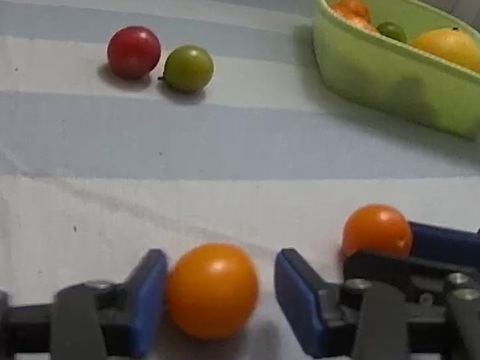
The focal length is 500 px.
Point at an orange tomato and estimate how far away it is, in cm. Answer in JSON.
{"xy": [212, 290], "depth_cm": 13.9}
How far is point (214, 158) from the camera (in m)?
0.24
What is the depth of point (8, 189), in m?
0.18
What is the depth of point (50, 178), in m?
0.19
